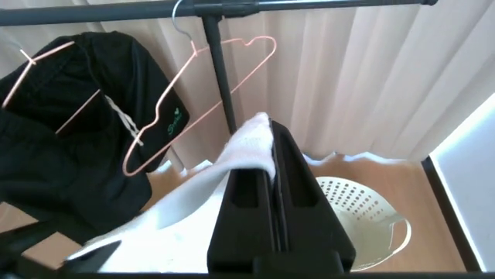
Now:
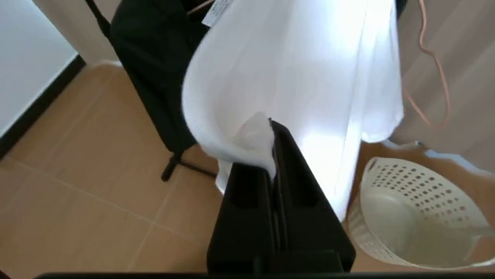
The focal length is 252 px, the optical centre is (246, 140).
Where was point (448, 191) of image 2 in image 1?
[362, 191]
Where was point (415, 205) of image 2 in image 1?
[347, 210]
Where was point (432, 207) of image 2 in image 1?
[358, 207]
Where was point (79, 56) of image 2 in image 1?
out of view
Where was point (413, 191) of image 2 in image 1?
[340, 198]
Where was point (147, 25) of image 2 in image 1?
[18, 153]
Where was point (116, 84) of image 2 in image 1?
hidden
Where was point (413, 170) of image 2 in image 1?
[331, 182]
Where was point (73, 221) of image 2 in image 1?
out of view
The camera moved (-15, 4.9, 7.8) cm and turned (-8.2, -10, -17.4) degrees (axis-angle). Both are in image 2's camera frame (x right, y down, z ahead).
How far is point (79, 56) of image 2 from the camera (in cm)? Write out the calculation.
Match in image 1: out of view, so can't triangulate
Depth by eye ≈ 166.9 cm
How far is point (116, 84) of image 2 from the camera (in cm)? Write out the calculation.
Match in image 1: hidden, so can't triangulate
Depth by eye ≈ 173.9 cm
